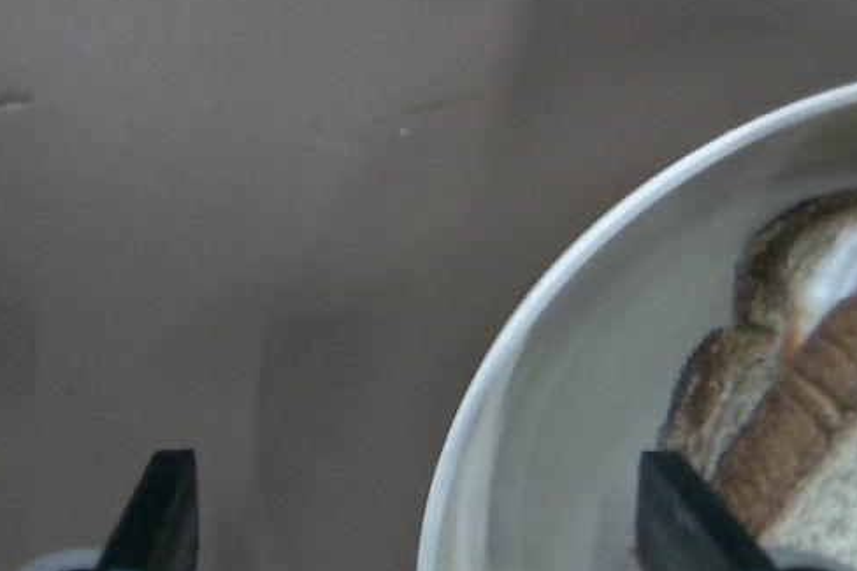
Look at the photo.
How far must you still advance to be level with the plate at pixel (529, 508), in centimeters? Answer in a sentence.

Only counting the approach direction, the plate at pixel (529, 508) is forward of the fingertip plane by 1.9 cm.

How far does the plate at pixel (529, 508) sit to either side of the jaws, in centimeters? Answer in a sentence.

For the fingers to line up with the plate at pixel (529, 508), the hand should shift 2.8 cm to the right.

